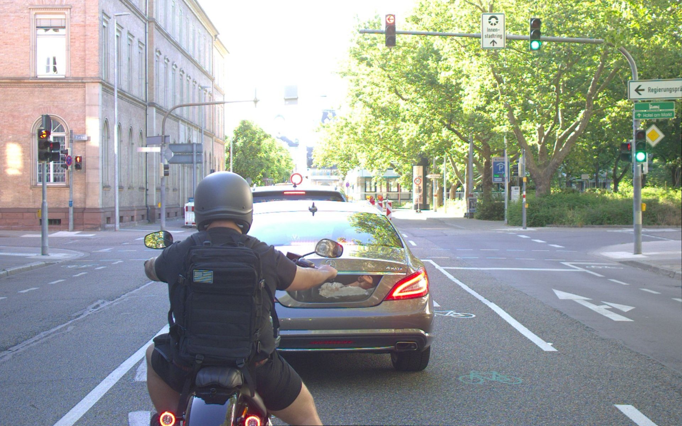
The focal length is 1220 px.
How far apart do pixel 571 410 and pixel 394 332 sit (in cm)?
143

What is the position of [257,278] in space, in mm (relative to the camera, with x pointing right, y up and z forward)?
(-324, -277, 4859)

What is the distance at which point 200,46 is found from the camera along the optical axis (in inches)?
3011

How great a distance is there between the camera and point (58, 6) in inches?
1898

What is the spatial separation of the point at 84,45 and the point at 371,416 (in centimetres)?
4195

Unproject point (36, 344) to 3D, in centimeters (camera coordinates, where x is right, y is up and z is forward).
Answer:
(-314, -140, 1262)

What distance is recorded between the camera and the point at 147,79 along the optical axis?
189 feet

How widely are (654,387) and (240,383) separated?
5680mm

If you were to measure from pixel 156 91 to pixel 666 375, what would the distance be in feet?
170

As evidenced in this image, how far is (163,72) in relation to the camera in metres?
60.7

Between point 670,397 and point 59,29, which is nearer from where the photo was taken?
point 670,397

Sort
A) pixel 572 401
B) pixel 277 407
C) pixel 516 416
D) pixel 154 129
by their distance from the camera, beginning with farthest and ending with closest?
pixel 154 129 → pixel 572 401 → pixel 516 416 → pixel 277 407

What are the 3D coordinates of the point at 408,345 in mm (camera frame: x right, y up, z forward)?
(527, -1025, 9166)

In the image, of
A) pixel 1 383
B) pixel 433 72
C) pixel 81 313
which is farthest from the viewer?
pixel 433 72

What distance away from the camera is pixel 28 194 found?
159 ft

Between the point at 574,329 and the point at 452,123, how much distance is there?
62441 mm

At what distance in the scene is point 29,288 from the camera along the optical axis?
66.4ft

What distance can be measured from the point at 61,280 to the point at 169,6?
43.4 meters

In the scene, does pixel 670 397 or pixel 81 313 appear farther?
pixel 81 313

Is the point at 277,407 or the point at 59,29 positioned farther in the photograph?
the point at 59,29

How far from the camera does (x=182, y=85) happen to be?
6755 cm

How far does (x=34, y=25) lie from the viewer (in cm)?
4829

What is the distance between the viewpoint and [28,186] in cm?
4842
